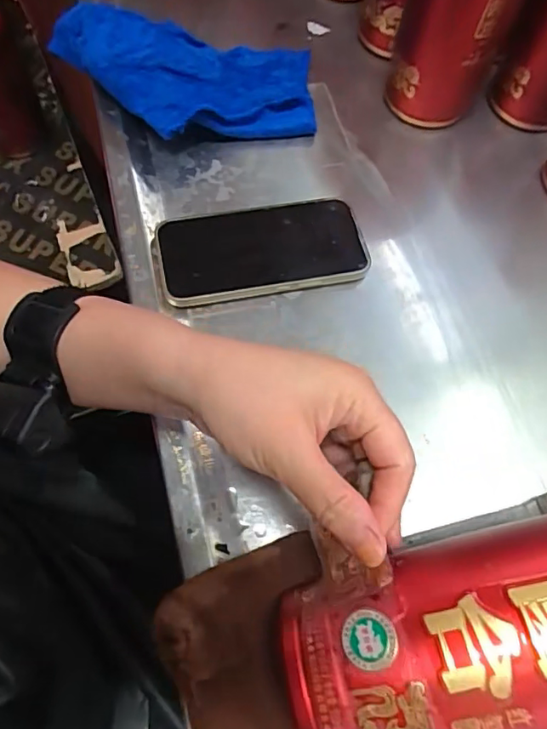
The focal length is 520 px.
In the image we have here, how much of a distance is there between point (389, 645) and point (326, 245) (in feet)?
0.91

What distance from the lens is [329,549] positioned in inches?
9.84

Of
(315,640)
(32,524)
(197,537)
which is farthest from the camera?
(32,524)

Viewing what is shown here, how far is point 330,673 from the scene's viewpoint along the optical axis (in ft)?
0.71

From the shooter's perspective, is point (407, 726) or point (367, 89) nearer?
point (407, 726)

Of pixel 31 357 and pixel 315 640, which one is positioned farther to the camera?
pixel 31 357

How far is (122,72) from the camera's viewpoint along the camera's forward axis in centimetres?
41.5

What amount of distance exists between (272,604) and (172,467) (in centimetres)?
10.8

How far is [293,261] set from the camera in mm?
389

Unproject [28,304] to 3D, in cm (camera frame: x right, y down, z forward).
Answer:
(-13.6, -3.4, 28.4)

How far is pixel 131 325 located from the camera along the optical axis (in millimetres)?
276

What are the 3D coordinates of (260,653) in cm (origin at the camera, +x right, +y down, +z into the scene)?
(-0.7, 14.4, 26.8)

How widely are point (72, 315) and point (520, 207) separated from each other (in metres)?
0.41

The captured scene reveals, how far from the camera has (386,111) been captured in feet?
1.59

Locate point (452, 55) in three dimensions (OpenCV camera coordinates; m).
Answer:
(0.140, -0.244, 0.409)

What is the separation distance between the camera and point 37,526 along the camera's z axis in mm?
375

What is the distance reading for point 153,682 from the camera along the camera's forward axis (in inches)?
14.12

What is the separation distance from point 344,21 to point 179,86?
0.21 m

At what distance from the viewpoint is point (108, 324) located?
0.28 metres

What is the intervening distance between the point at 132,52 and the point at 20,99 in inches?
10.69

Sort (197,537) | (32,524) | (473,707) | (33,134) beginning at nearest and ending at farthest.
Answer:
(473,707) → (197,537) → (32,524) → (33,134)

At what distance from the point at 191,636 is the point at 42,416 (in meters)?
0.13

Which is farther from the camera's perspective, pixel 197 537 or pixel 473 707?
pixel 197 537
